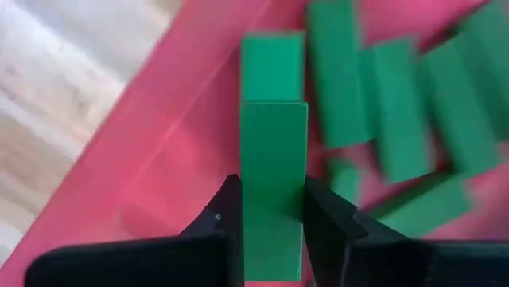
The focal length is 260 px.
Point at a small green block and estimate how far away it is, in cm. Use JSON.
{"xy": [433, 202], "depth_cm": 14.7}
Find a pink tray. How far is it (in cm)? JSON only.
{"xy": [157, 159], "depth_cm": 15.6}
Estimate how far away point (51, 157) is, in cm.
15.3
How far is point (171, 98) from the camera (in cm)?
14.8
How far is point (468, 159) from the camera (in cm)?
14.2
